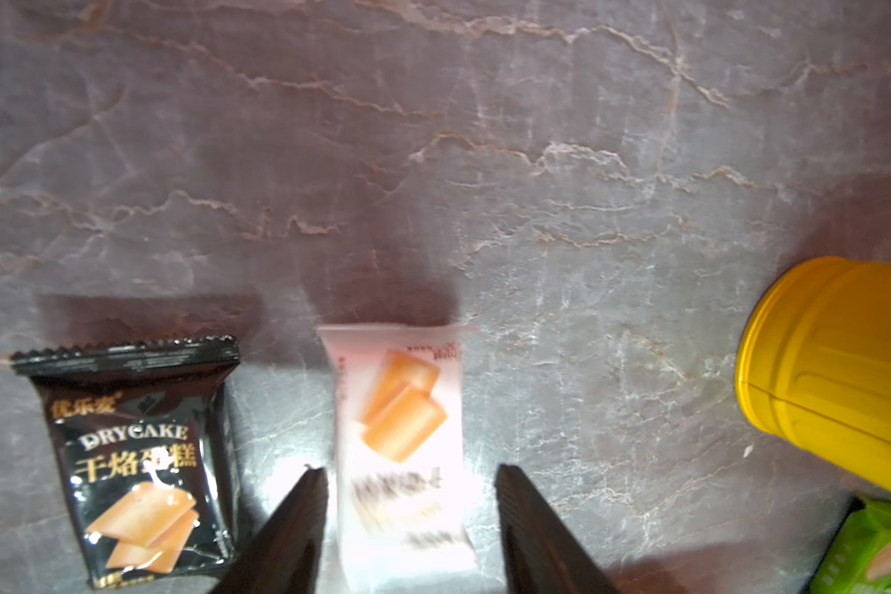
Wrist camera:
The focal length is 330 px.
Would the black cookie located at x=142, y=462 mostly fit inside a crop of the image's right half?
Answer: no
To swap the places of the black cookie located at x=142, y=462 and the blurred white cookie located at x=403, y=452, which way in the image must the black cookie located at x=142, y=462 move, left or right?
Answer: right
